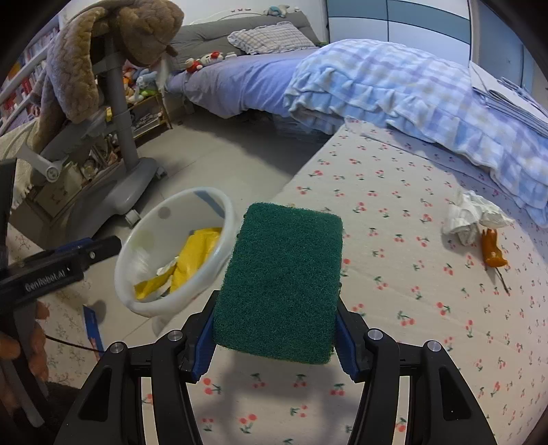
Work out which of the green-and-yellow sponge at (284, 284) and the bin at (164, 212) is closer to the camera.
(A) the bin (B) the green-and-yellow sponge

(B)

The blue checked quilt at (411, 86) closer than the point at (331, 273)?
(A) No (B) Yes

(A)

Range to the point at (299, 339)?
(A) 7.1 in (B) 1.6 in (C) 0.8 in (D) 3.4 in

(D)

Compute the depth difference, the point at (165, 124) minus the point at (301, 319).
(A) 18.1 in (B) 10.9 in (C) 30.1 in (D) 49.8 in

(D)

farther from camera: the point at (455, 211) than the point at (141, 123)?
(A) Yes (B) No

(B)

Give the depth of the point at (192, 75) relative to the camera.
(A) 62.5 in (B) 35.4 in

(B)

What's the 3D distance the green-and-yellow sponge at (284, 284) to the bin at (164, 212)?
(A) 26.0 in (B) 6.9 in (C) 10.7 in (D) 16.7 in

(C)

